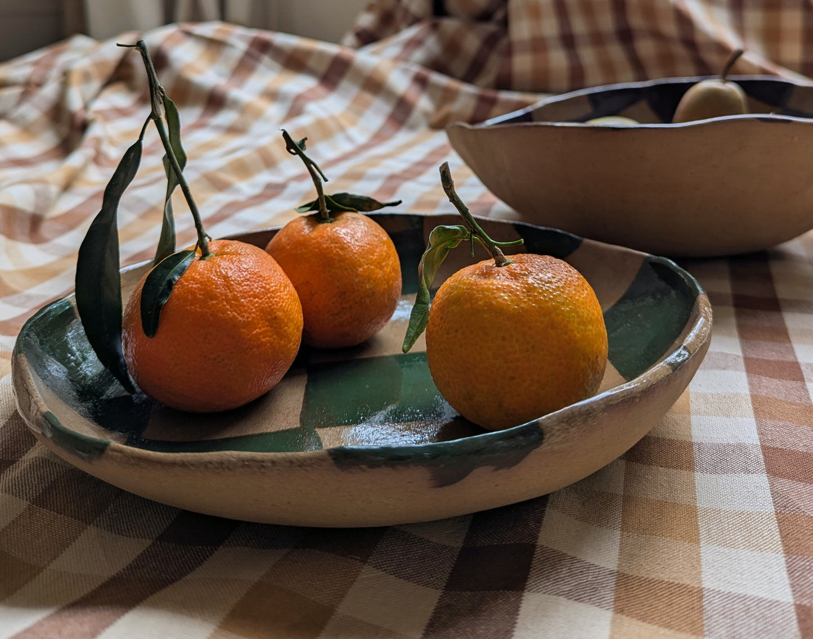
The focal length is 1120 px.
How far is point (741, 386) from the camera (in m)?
0.49
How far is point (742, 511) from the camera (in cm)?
40.7
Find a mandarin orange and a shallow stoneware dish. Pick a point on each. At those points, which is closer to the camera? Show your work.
Mandarin orange: pixel (515, 340), depth ≈ 39.5 cm
Shallow stoneware dish: pixel (368, 404), depth ≈ 45.6 cm
Comparison: 39.5 < 45.6
Answer: mandarin orange
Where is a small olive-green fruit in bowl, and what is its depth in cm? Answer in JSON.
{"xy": [713, 97], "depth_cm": 67.7}
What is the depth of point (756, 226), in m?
0.60
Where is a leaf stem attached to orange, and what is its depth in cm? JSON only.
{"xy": [166, 144], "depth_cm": 42.4}
